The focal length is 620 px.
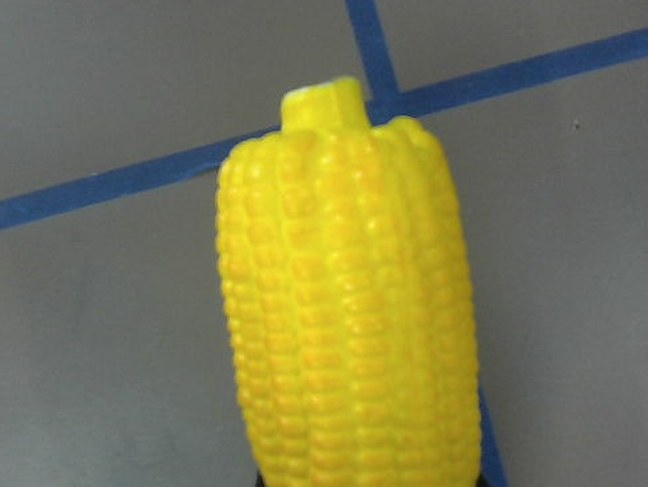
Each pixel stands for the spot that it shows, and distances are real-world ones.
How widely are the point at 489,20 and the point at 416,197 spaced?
13.2cm

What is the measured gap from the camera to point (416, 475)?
0.385 feet

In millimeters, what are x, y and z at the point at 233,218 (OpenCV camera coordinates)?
(-18, -5, 124)

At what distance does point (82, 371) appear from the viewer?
8.86 inches

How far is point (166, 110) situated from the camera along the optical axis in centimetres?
22.4

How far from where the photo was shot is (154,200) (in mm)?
225

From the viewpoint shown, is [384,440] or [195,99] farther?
[195,99]

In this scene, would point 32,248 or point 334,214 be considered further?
point 32,248

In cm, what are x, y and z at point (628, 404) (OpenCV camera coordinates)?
(11.3, 6.0, 22.8)

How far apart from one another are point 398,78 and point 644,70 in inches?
3.49

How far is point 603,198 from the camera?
0.227 m

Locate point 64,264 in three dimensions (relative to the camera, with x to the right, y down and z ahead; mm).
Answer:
(-94, 8, 225)

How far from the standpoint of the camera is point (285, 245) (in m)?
0.116

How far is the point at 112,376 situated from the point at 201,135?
93 millimetres

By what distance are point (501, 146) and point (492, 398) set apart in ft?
0.302

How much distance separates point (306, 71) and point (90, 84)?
77mm

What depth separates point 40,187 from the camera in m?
0.224

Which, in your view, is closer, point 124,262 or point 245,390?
point 245,390

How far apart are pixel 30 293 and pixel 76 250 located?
0.023m

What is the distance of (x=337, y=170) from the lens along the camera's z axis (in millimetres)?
118

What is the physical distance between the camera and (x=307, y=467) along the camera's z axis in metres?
0.118
